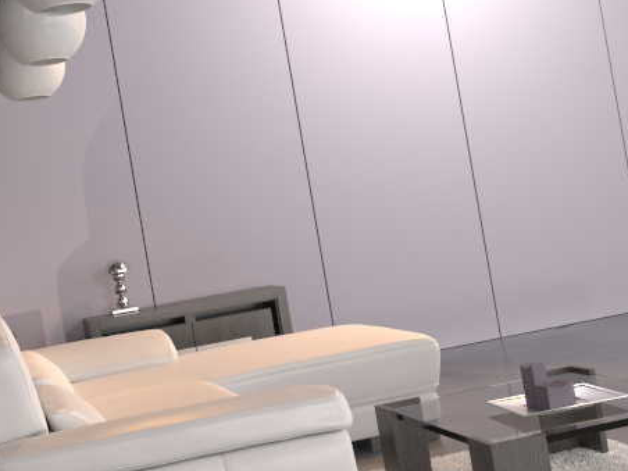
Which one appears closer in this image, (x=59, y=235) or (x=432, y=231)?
(x=59, y=235)

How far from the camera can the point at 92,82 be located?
22.2 ft

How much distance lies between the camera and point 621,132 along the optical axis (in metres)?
7.66

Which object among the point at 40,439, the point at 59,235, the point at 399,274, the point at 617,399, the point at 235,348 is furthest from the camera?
the point at 399,274

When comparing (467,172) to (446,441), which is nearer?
(446,441)

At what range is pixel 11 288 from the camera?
6624 mm

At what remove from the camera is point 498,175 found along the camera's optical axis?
7.41 m

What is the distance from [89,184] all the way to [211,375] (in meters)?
2.55

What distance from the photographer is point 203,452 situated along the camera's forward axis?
2.62 meters

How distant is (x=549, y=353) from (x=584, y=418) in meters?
3.19

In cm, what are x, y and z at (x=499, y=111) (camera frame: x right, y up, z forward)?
(110, 74, 743)

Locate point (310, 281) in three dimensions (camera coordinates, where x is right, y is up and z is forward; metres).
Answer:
(-0.02, -0.26, 7.09)

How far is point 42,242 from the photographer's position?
668 cm

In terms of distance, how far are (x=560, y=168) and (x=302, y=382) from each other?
11.4ft

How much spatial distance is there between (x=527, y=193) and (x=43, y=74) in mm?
3588

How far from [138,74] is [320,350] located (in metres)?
2.77

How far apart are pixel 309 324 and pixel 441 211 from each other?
40.8 inches

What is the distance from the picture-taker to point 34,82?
15.6 feet

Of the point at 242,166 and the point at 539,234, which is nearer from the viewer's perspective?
the point at 242,166

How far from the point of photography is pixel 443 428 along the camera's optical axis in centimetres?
348

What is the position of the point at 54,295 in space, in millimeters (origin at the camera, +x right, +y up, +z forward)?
(-1424, -329, 6686)

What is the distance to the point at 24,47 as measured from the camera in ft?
12.8

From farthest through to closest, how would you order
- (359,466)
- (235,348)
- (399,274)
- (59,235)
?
(399,274) > (59,235) > (235,348) > (359,466)
